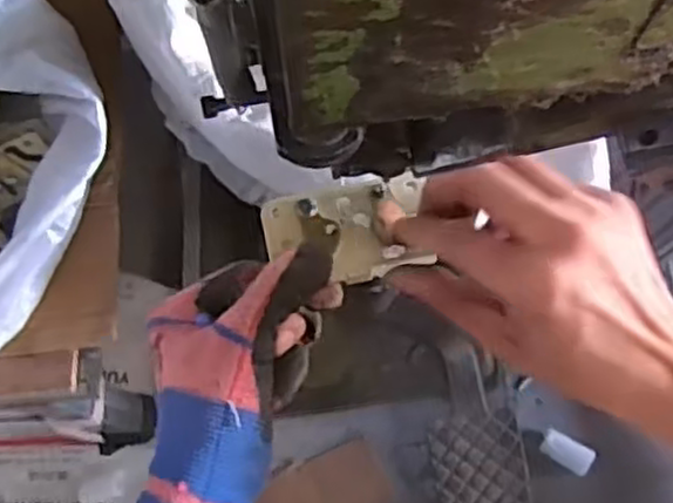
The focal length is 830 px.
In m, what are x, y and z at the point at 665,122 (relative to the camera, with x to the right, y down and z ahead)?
(0.097, -0.038, 0.247)

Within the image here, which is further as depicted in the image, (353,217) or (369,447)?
(369,447)

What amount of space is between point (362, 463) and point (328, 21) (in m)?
1.284

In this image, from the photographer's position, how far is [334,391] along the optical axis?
138.3cm

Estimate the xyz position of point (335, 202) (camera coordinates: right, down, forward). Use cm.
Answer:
(0.0, -2.3, 39.3)

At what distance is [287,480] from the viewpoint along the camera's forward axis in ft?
4.512

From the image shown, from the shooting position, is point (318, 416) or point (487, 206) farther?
point (318, 416)

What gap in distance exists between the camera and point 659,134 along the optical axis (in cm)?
25.1

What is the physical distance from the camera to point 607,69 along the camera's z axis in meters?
0.204

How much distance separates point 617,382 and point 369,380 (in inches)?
41.81

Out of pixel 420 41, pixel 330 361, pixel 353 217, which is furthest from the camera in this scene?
pixel 330 361

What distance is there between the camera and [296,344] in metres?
0.400

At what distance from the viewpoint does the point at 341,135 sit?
0.788 ft

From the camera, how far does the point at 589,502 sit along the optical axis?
4.391ft

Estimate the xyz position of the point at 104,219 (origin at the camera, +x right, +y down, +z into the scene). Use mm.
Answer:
(-162, -22, 579)

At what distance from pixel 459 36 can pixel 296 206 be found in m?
0.224

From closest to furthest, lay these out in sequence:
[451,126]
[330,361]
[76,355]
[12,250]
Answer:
1. [451,126]
2. [12,250]
3. [76,355]
4. [330,361]

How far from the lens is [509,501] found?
49.15 inches

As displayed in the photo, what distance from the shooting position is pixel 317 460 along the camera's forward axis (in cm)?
138.5

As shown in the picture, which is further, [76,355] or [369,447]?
[369,447]

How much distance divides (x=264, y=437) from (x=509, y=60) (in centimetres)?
23.1

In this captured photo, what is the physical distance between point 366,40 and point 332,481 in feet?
4.195
